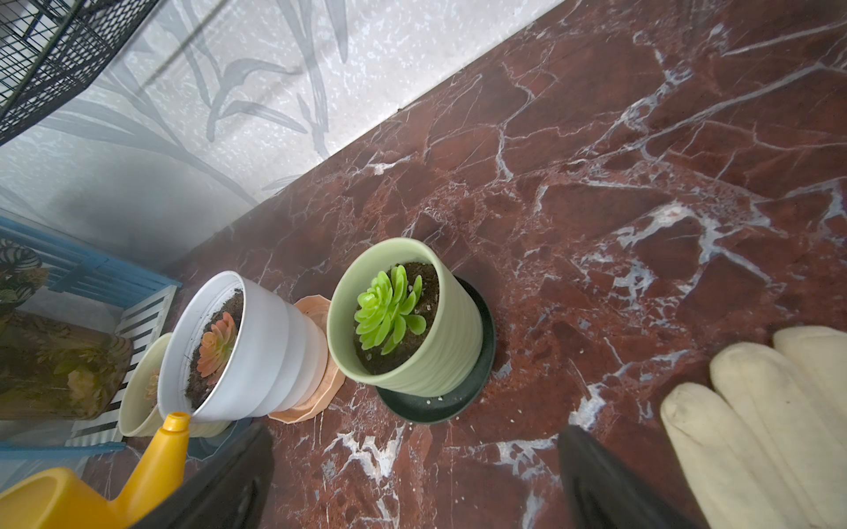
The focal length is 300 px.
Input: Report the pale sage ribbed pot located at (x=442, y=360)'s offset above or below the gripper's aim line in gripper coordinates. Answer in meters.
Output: 0.057 meters down.
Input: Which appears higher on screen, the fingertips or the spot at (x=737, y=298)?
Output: The spot at (x=737, y=298).
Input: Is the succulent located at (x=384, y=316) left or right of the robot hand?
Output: Left.
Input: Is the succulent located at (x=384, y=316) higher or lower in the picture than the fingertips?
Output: Higher.
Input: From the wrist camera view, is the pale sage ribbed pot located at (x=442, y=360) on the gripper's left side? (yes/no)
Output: No.
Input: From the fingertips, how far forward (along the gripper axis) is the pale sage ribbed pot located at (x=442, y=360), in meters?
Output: 0.093 meters.
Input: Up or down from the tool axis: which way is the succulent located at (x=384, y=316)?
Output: Down.
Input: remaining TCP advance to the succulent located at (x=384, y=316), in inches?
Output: 4.7 inches.
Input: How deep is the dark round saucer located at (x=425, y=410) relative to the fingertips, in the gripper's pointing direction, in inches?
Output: 4.6 inches.
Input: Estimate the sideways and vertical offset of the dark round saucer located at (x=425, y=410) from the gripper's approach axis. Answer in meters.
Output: 0.009 meters right, then 0.133 meters down.
